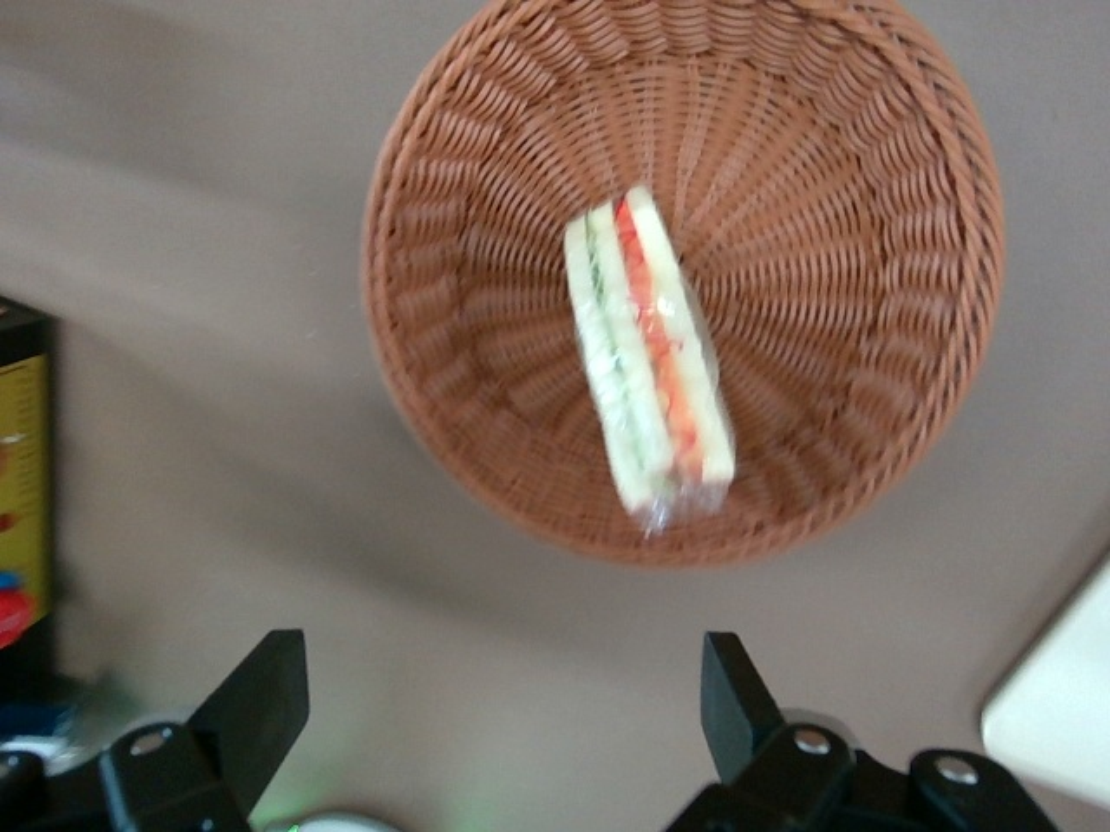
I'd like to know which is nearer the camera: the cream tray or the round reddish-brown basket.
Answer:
The round reddish-brown basket.
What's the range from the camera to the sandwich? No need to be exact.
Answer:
About 0.29 meters.
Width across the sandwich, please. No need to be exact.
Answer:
About 0.05 meters.
